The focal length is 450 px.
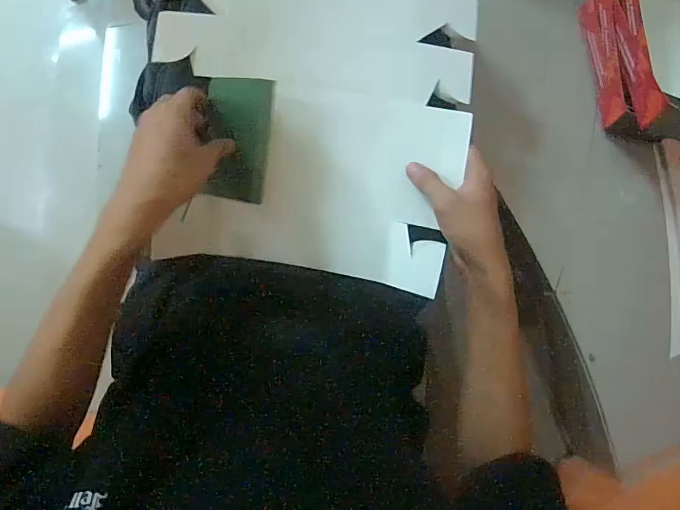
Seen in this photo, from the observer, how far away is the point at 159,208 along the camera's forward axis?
0.28 m

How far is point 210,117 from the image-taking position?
368 millimetres

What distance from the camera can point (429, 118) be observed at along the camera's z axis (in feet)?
1.28

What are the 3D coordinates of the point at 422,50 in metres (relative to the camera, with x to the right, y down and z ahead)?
(0.085, -0.185, 0.380)

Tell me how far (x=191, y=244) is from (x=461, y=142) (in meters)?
0.27

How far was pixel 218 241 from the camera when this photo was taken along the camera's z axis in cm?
41.4

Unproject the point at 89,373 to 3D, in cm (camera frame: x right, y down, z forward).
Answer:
(-19.0, 9.8, 30.0)

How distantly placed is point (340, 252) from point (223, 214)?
116mm

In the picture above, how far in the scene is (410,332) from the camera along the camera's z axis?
1.479 feet

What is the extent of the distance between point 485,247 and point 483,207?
33mm

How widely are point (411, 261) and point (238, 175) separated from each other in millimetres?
175

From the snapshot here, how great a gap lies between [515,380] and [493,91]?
1.078 ft

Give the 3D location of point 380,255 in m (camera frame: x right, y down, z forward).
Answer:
(0.038, 0.000, 0.421)

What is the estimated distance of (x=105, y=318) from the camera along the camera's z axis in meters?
0.30

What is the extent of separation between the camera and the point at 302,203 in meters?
0.41

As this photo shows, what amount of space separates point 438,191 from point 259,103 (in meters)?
0.17

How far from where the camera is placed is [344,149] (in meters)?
0.40

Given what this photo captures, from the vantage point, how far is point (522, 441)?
1.275ft
